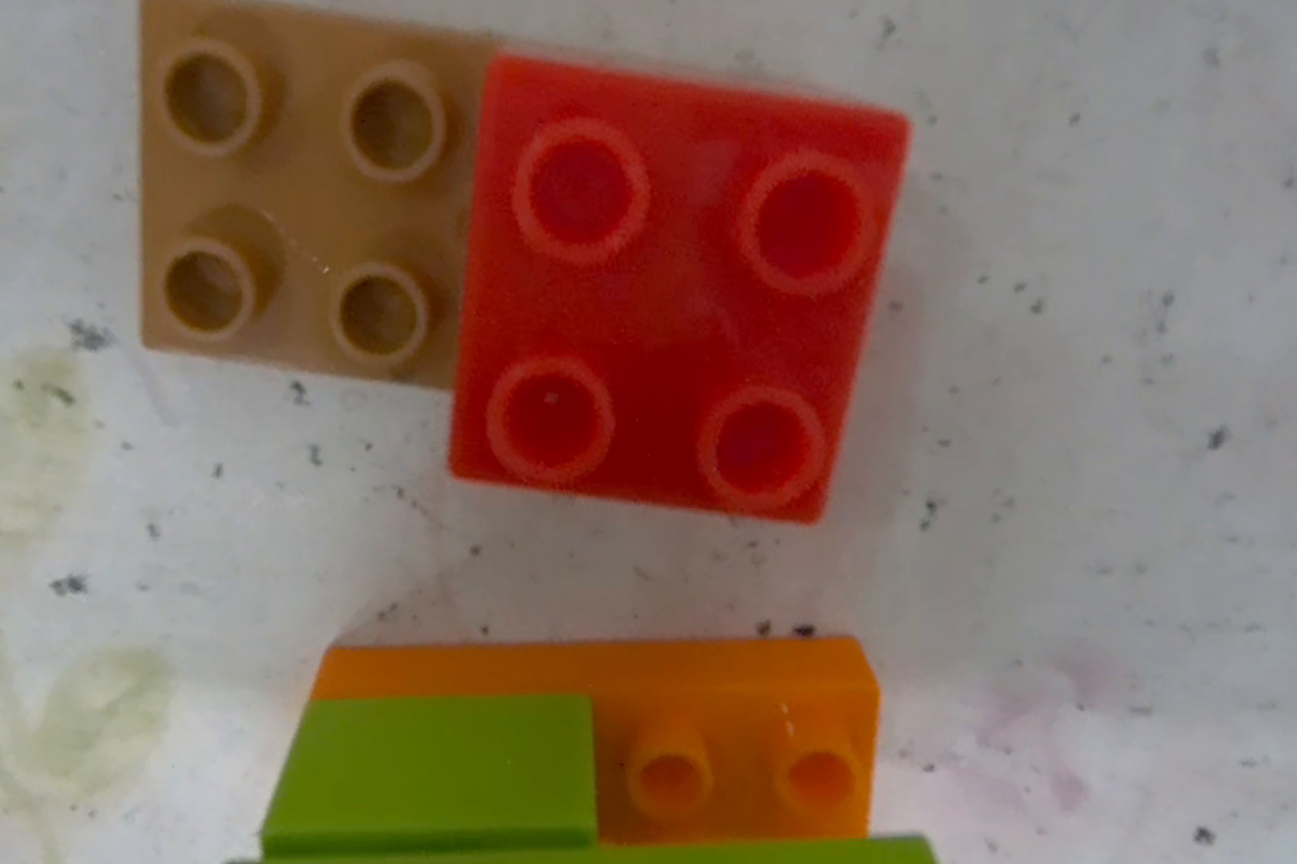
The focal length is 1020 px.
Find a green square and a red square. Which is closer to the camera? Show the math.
Green square: at (402, 773), depth ≈ 10.2 cm
Red square: at (686, 209), depth ≈ 7.4 cm
Comparison: 7.4 < 10.2
Closer: red square
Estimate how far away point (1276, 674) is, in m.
0.124
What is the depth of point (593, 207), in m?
0.073
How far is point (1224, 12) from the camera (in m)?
0.099
